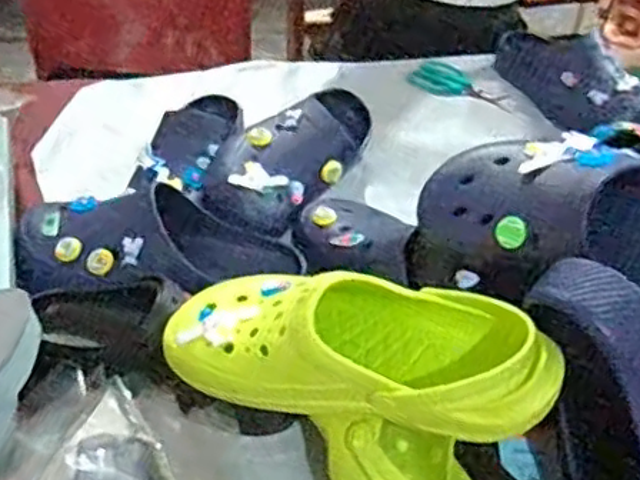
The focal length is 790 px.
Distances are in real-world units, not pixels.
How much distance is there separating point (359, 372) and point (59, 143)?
0.58m

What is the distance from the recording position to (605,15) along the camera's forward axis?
5.209 feet

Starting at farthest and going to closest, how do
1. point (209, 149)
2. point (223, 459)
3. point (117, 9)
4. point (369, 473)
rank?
1. point (117, 9)
2. point (209, 149)
3. point (223, 459)
4. point (369, 473)

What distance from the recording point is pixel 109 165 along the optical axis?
94.3 centimetres

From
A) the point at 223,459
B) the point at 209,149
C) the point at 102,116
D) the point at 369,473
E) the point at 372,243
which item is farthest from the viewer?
the point at 102,116

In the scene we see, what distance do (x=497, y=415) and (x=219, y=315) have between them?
0.22 meters

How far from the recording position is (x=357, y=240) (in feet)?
2.49

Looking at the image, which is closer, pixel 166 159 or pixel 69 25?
pixel 166 159

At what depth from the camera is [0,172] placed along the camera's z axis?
0.79 meters

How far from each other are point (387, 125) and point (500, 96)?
6.32 inches

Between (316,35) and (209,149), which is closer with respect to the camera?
(209,149)

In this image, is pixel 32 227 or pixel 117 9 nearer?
pixel 32 227

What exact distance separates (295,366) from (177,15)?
1136mm

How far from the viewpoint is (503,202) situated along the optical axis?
60.4cm

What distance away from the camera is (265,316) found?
0.58 m

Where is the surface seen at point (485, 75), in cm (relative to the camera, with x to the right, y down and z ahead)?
(23.0, -23.0, 112.2)

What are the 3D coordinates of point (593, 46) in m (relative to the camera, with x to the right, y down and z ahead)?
(0.365, -0.258, 1.078)

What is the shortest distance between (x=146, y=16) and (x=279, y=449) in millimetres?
1118

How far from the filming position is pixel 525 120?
100.9 cm

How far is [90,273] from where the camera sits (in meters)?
0.72

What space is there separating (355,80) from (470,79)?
0.525ft

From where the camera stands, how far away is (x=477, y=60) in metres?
1.17

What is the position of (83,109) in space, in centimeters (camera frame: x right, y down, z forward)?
(-30.0, -16.5, 100.6)
